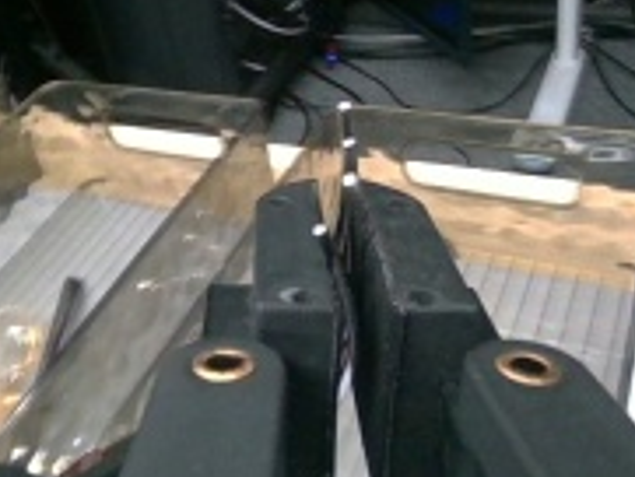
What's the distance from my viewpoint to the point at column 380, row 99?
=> Approximately 67.2in.
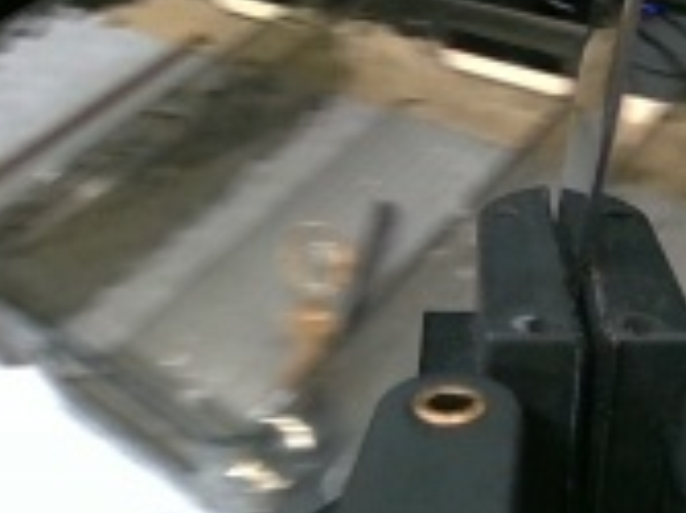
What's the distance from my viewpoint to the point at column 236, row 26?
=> Approximately 23.5in.
